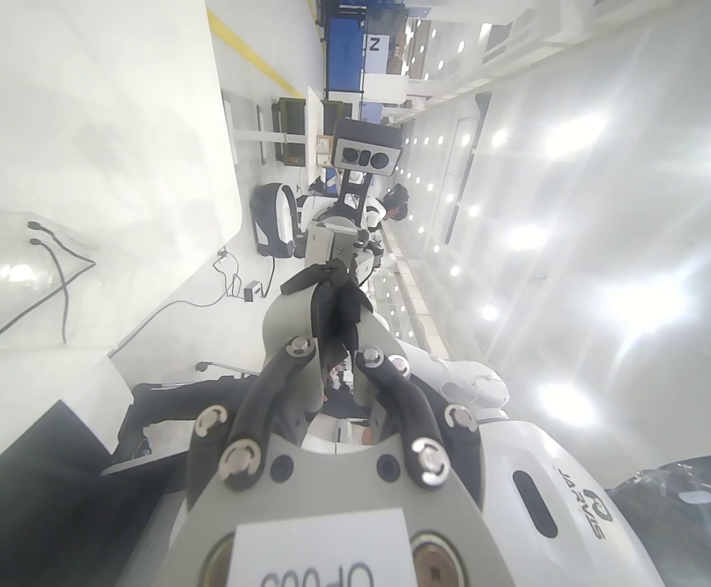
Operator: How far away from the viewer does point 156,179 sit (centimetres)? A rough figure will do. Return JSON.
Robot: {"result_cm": 33}
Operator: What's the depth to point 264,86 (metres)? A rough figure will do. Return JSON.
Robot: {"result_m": 2.39}
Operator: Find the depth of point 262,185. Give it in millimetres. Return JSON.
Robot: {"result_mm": 2528}
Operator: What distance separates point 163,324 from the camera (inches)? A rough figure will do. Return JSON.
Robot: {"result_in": 50}
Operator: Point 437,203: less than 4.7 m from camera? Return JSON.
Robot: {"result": false}
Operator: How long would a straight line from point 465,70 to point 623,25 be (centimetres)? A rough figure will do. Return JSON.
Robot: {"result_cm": 250}
